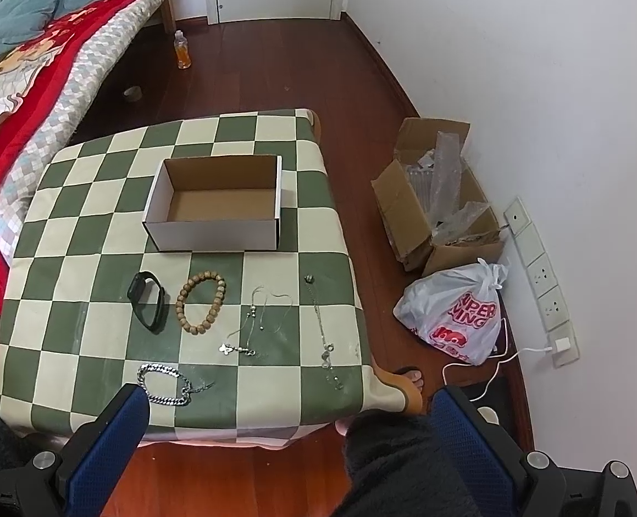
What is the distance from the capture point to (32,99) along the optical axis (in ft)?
2.00

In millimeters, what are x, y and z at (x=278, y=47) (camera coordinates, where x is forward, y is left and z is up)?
(1698, 204, 1245)

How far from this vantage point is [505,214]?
0.84 metres

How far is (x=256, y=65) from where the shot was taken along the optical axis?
1.56 m

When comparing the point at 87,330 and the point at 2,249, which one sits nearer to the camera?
the point at 87,330

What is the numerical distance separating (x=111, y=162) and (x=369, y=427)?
0.65m

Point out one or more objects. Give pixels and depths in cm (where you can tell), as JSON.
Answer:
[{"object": "plastic bag", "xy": [458, 313], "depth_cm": 75.0}, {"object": "open white cardboard box", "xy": [219, 208], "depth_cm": 49.9}, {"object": "open carton", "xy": [441, 203], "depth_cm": 99.4}, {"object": "chunky silver chain bracelet", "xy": [165, 384]}, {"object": "thin silver necklace", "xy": [257, 321]}, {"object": "green checkered table", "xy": [73, 269], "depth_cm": 42.2}]

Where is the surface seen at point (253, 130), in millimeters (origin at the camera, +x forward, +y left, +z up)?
(601, 118, 243)

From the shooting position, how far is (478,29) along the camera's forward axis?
0.78 m

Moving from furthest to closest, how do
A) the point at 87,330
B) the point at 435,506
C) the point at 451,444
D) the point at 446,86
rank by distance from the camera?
1. the point at 446,86
2. the point at 87,330
3. the point at 435,506
4. the point at 451,444

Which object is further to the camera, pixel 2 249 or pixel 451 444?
pixel 2 249

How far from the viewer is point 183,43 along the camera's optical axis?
140.4cm

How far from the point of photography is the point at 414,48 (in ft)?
3.98

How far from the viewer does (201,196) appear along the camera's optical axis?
0.51 meters

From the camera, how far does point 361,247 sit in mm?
1027

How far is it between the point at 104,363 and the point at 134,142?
1.413 feet

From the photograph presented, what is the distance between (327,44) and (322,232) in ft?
5.90

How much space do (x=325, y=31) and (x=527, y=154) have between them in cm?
177.1
